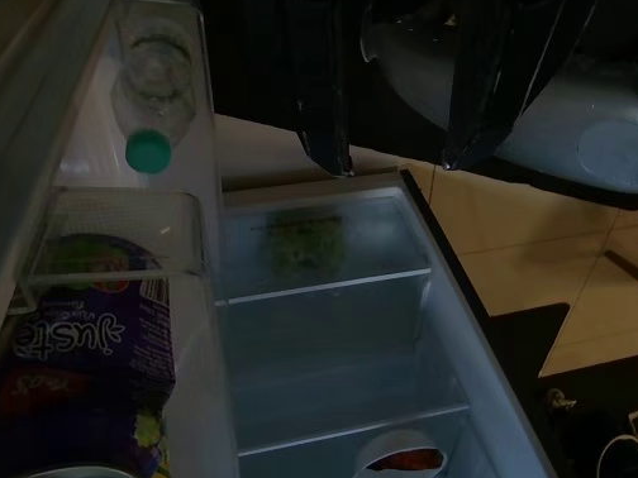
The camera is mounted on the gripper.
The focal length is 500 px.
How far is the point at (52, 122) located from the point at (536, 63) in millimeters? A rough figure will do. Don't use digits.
Two hundred twenty-six millimetres.

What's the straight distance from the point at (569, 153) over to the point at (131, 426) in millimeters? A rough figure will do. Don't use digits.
Three hundred seventeen millimetres.

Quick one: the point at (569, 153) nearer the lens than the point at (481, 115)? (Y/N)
N.

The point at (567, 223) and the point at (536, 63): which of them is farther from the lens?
The point at (567, 223).

